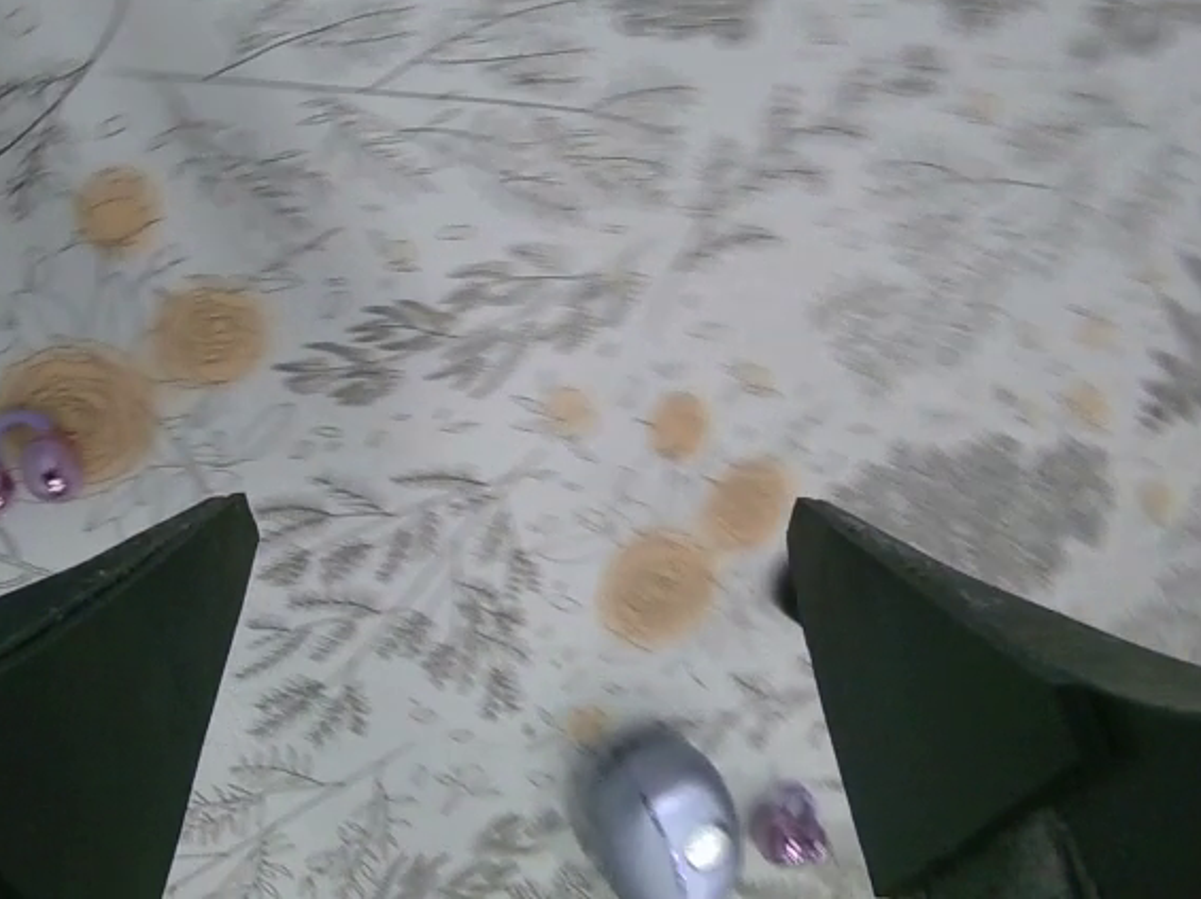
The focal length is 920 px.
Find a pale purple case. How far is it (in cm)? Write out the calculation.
Pixel: (660, 823)
Opposite edges: (581, 810), (734, 810)
Span in pixels = 734 - 581 = 153 px
Physical span: about 5.0 cm
Depth = focal length * physical span / span in pixels = 920 * 5.0 / 153 = 30.1 cm
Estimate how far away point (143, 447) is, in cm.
24.7
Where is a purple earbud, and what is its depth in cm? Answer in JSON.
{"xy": [787, 827], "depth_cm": 33.5}
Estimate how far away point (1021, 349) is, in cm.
32.3
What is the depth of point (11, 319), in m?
0.232
